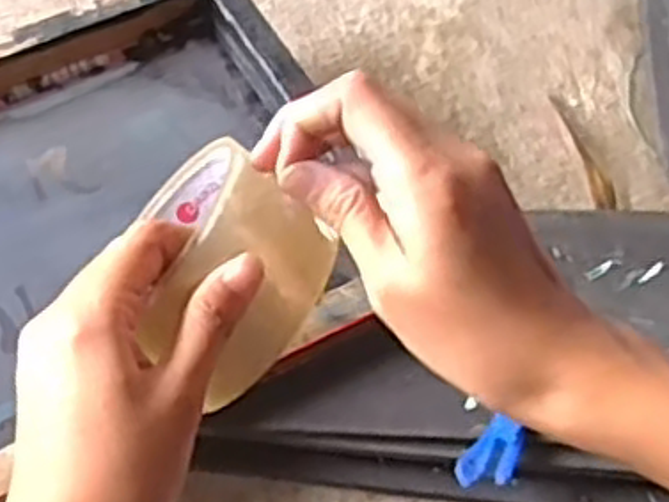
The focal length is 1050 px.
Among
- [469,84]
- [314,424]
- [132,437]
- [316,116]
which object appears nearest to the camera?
[132,437]

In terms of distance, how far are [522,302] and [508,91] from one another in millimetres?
671

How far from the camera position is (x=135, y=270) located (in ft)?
1.056

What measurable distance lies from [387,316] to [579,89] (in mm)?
691

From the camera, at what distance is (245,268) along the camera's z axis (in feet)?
1.097

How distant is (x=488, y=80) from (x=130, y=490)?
733 millimetres

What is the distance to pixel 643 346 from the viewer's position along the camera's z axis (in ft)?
1.065

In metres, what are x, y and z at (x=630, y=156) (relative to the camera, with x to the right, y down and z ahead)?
(0.259, -0.083, 0.936)

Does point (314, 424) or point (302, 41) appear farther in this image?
point (302, 41)

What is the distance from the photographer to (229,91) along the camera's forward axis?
0.855 metres

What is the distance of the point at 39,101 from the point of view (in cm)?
83.8

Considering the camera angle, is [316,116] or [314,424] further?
[314,424]

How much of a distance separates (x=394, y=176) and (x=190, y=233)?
0.071 meters

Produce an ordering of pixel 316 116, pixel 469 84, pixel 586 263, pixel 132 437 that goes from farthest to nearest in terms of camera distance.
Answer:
pixel 469 84, pixel 586 263, pixel 316 116, pixel 132 437

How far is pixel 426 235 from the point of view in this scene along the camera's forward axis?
0.312m

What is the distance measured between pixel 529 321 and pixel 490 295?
0.014 m

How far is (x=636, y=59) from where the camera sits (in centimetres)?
98.2

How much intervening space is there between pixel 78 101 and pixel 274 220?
529 millimetres

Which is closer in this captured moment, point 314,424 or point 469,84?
point 314,424

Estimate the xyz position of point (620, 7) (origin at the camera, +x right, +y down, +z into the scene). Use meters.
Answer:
(0.273, -0.233, 1.020)

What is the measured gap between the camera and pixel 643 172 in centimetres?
92.9

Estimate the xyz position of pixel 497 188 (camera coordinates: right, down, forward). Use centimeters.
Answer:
(5.0, -1.9, 32.3)

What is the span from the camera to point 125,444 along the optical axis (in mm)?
295
